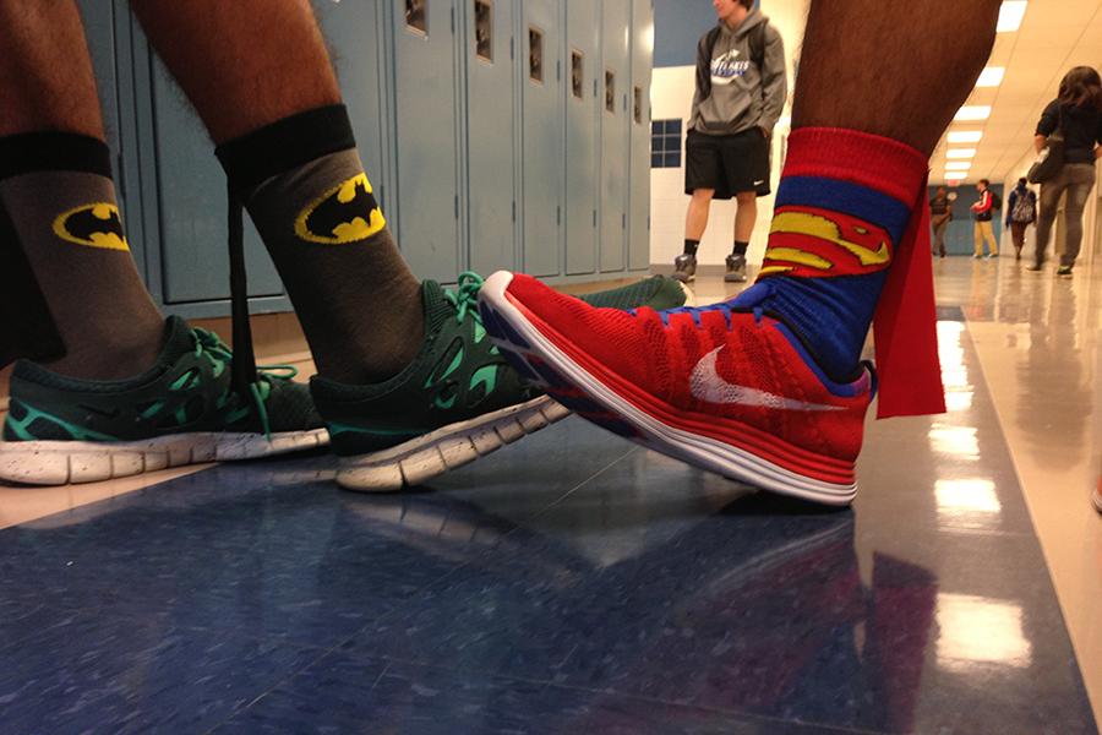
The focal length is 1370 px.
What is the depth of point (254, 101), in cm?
98.2
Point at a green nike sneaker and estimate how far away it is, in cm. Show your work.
Position in the image: (446, 393)
Endpoints: (336, 452), (670, 279)
Span in the image = √((670 − 336)² + (452 − 279)²) = 376 px
Physical span ≈ 28.8 cm
Depth = focal length × physical span / span in the image = 1370 × 28.8 / 376 = 104.9 cm
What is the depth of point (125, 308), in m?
1.150
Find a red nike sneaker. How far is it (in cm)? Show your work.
Position in the image: (692, 385)
Endpoints: (479, 304), (857, 444)
Span in the image = √((857 − 479)² + (444 − 304)²) = 403 px
Physical span ≈ 28.1 cm
Depth = focal length × physical span / span in the image = 1370 × 28.1 / 403 = 95.5 cm
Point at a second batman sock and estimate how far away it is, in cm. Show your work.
Position in the image: (329, 243)
Endpoints: (276, 123), (388, 375)
Span in the image = √((388 − 276)² + (375 − 123)²) = 276 px
Physical span ≈ 20.7 cm
Depth = focal length × physical span / span in the image = 1370 × 20.7 / 276 = 102.8 cm
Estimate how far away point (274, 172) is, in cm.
100.0
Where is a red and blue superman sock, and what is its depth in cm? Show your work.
Position in the image: (846, 245)
Endpoints: (839, 377), (849, 130)
Span in the image = √((849 − 839)² + (377 − 130)²) = 247 px
Physical span ≈ 17.2 cm
Depth = focal length × physical span / span in the image = 1370 × 17.2 / 247 = 95.4 cm
